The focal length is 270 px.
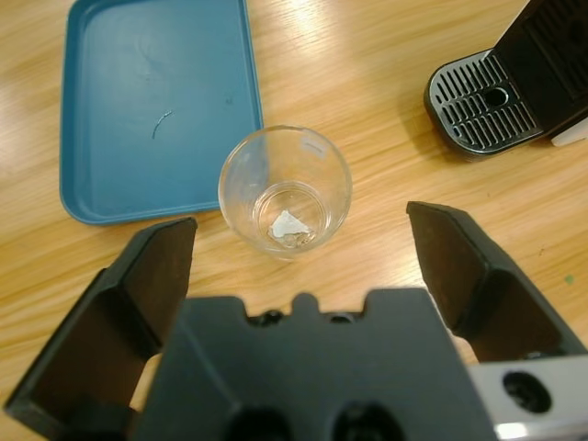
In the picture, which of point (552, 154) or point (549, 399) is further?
point (552, 154)

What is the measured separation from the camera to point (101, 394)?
0.216 feet

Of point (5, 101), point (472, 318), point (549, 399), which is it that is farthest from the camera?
point (5, 101)

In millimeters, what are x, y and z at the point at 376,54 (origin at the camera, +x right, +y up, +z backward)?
(71, 171, -253)

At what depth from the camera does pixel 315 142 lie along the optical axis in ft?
0.532

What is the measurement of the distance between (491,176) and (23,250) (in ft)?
1.314

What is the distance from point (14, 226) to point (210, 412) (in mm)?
298

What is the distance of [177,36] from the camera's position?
0.253 meters

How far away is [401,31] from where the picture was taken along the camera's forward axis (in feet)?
0.842

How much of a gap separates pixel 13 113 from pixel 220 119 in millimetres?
198

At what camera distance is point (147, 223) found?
0.226 metres

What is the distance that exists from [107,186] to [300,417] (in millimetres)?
262

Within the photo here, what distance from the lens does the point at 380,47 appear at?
10.00 inches

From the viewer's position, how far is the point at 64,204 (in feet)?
0.713

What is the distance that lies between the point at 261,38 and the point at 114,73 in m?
0.139

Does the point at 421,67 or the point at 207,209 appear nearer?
the point at 207,209

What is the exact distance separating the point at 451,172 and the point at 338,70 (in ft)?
0.449

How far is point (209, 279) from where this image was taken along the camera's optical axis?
0.220 meters

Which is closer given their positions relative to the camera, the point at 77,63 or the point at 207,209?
the point at 207,209

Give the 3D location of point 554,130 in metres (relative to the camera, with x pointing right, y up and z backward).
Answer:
(0.201, 0.086, -0.211)

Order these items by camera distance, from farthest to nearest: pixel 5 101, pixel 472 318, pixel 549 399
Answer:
pixel 5 101
pixel 472 318
pixel 549 399

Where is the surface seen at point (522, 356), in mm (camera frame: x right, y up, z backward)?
(54, -29, -65)

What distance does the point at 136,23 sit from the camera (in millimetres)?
255
